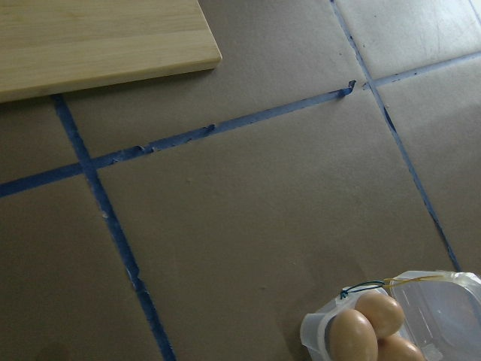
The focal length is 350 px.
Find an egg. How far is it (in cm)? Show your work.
Location: (383, 311)
Edges: (369, 320), (396, 300)
Span in pixels = √((396 - 369)² + (320 - 300)²) = 34 px
Actual span ≈ 3.4 cm
Depth = focal length · actual span / span in pixels = 350 · 3.4 / 34 = 35.0 cm
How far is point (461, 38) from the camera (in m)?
0.65
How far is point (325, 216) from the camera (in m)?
0.40
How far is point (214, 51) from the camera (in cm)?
36.8
